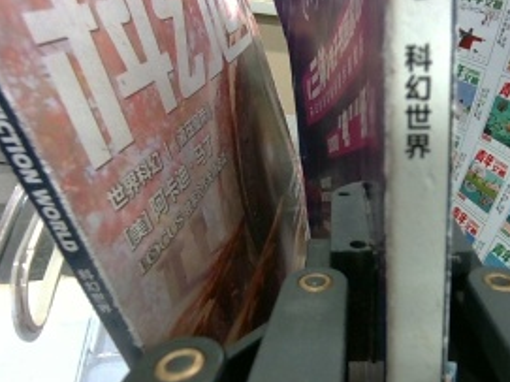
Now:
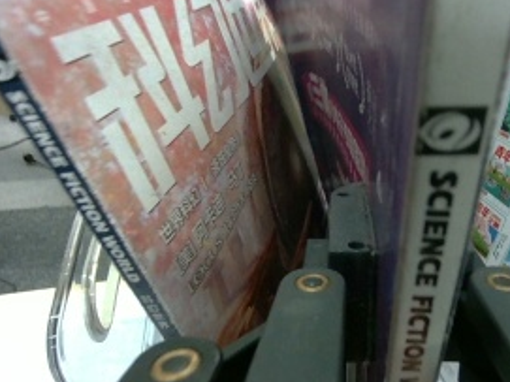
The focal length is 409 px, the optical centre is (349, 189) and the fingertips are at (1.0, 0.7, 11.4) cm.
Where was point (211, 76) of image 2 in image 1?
[183, 36]
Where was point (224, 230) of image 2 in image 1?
[187, 208]
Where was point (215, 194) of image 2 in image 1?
[179, 166]
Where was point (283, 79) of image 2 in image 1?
[260, 65]
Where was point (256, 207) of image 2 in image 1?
[224, 190]
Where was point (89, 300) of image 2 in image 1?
[20, 291]
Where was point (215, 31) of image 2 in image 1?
out of view
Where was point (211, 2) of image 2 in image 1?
out of view
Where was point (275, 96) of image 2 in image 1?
[250, 79]
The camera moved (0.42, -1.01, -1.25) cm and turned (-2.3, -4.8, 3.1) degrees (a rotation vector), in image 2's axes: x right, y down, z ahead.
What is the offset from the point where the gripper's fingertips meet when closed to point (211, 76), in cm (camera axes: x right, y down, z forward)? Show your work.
Match in image 1: (183, 36)
Lens distortion: small
With the camera's turn undone = (183, 36) rotated by (2.3, 4.8, -3.1) degrees = (211, 30)
Parallax in y = 30 - 76 = -46 px
Pixels from centre = 30 - 189 = -159 px
Depth = (focal length · move down - pixels from centre · move ahead) / parallax = (409 · (-1.01) - (-159) · (-1.25)) / (-46) = (-413.09 - 198.75) / (-46) = -611.84 / (-46) = 13.3 cm
Right of the camera = (x - centre x) · depth / focal length = (211 - 349) · 13.3 / 409 = -4.5 cm
Down from the camera = (y - centre y) · depth / focal length = (76 - 189) · 13.3 / 409 = -3.7 cm
Offset = (right, down, depth) - fingertips = (-4.5, -3.7, 13.3) - (1.0, 0.7, 11.4) = (-5.5, -4.4, 1.9) cm
Between the fingers? no
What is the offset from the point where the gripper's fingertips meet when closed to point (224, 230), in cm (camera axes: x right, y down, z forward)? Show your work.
Match in image 1: (187, 208)
Lens distortion: small
With the camera's turn undone = (187, 208) rotated by (2.3, 4.8, -3.1) degrees = (226, 199)
Parallax in y = 199 - 230 = -31 px
Pixels from centre = 199 - 189 = 10 px
Depth = (focal length · move down - pixels from centre · move ahead) / parallax = (409 · (-1.01) - 10 · (-1.25)) / (-31) = (-413.09 - (-12.5)) / (-31) = -400.59 / (-31) = 12.9 cm
Right of the camera = (x - centre x) · depth / focal length = (224 - 349) · 12.9 / 409 = -3.9 cm
Down from the camera = (y - centre y) · depth / focal length = (230 - 189) · 12.9 / 409 = 1.3 cm
Offset = (right, down, depth) - fingertips = (-3.9, 1.3, 12.9) - (1.0, 0.7, 11.4) = (-4.9, 0.6, 1.5) cm
Between the fingers? maybe
